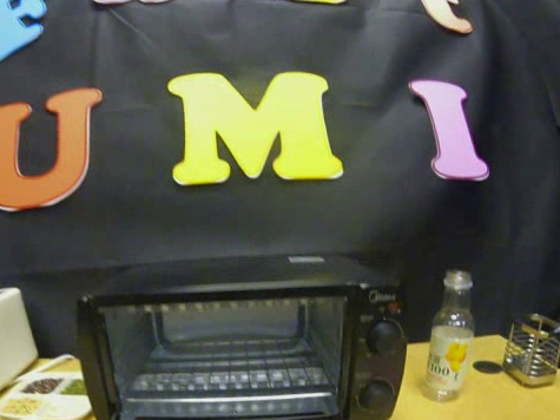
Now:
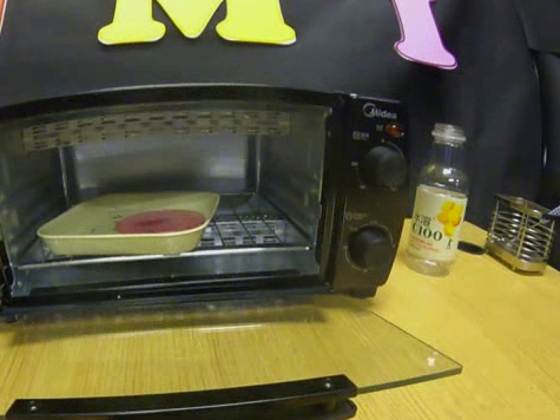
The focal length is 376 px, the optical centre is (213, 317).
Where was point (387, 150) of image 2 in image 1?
[387, 326]
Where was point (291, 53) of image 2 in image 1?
[339, 186]
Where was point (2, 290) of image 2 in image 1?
[115, 417]
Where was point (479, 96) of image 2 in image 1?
[513, 200]
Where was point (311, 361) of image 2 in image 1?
out of view
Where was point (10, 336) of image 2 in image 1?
out of view
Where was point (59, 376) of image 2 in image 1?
out of view
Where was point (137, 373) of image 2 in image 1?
out of view
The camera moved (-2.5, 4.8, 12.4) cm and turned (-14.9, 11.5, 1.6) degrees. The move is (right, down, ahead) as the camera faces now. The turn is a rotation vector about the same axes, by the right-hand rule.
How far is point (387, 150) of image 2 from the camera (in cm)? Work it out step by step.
Match in image 1: (387, 326)
Lens distortion: too large to triangulate
Depth: about 21.4 cm
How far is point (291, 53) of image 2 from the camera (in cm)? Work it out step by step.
Match in image 1: (339, 186)
Lens distortion: too large to triangulate
Depth: about 45.7 cm
